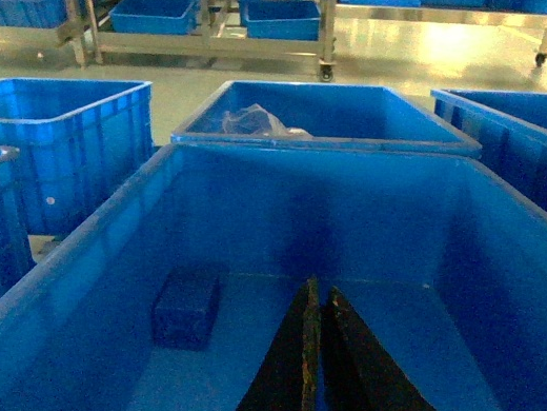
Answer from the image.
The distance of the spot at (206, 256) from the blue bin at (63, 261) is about 27 cm.
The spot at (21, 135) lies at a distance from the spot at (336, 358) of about 56 cm.
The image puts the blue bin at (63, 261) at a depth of 23 cm.
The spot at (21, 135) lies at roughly 53 cm from the camera.
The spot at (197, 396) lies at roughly 34 cm from the camera.
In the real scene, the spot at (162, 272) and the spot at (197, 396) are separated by 12 cm, point to point.
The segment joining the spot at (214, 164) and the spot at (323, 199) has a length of 12 cm.
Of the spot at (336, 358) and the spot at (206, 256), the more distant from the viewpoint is the spot at (206, 256).
